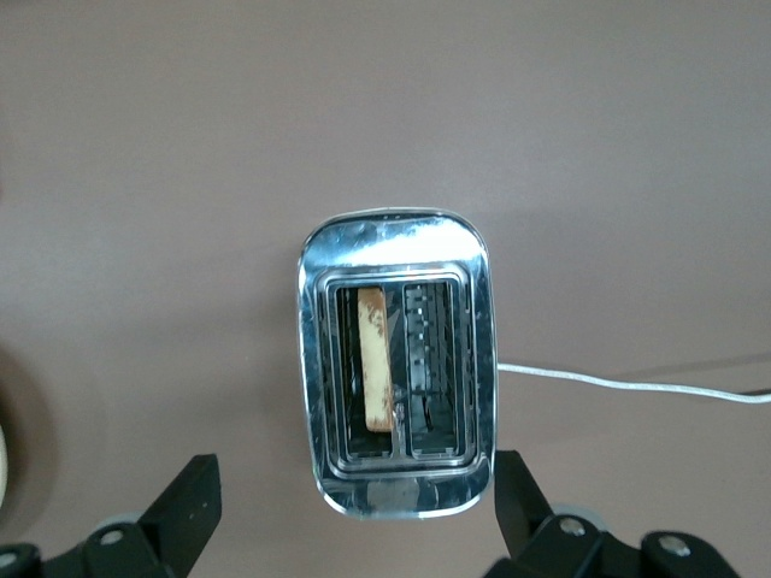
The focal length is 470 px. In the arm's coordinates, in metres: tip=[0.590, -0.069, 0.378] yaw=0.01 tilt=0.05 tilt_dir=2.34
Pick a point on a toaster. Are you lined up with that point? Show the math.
Toaster: at (477, 301)
Going straight down, the gripper lands at: (378, 357)
Gap right in the image: about 0.075 m
Gap up in the image: about 0.035 m
Image right, in the arm's axes = (cos(yaw), sin(yaw)) = (cos(0.01), sin(0.01)) = (1.000, 0.010)
Image up, in the arm's axes = (-sin(yaw), cos(yaw)) = (-0.010, 1.000)
Move = gap right * image right + gap up * image up = 0.075 * (1.000, 0.010) + 0.035 * (-0.010, 1.000) = (0.075, 0.036) m
Target = tip + move = (0.590, -0.069) + (0.075, 0.036) = (0.665, -0.033) m
Distance to move = sqrt(0.075^2 + 0.036^2) = 0.083 m
Lined up (within 0.02 m)? 0.083 >= 0.02, so no
